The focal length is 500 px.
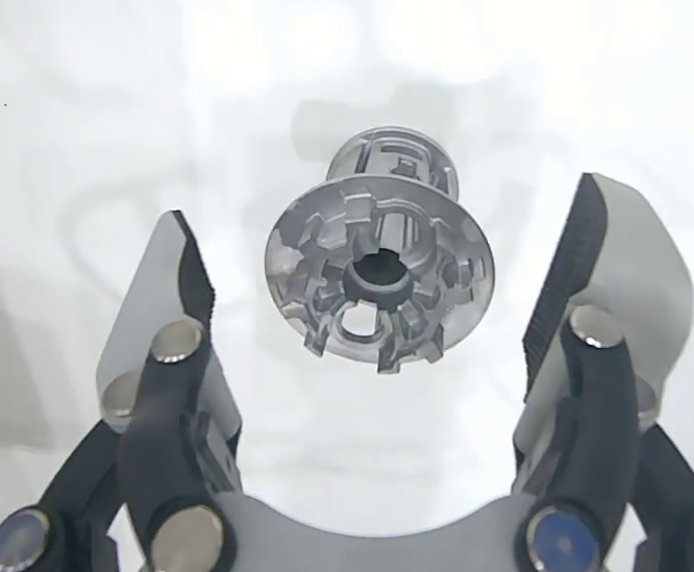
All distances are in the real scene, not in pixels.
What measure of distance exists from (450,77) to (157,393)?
113 mm

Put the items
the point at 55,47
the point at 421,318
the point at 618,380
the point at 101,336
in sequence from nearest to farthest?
the point at 618,380, the point at 421,318, the point at 55,47, the point at 101,336

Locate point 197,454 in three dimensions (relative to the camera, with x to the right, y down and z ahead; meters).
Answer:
(-0.022, 0.024, 0.083)

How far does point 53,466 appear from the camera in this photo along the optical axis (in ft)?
1.038

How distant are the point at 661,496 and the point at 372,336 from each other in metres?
0.065

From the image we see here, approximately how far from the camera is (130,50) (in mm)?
153

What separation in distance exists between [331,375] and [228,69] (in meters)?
0.138

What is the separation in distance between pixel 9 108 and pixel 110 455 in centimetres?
14.2

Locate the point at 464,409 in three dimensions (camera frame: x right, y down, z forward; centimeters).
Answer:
(5.2, 5.5, 23.7)

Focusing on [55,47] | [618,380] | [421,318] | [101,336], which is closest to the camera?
[618,380]

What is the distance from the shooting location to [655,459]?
84mm

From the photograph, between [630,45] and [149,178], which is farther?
[149,178]

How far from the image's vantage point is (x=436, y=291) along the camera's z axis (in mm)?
112

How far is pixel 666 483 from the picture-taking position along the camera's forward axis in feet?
0.269

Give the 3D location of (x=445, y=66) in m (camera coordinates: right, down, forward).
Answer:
(0.029, -0.065, 0.141)

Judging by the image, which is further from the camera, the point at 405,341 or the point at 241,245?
the point at 241,245

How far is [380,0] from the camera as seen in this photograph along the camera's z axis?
0.433 ft

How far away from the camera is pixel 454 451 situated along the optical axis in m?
0.256

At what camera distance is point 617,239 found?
0.089 m

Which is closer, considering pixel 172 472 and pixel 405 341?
pixel 172 472

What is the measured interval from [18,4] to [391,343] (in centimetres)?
15.4

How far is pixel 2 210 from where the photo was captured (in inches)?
8.04

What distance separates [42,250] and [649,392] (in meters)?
0.219
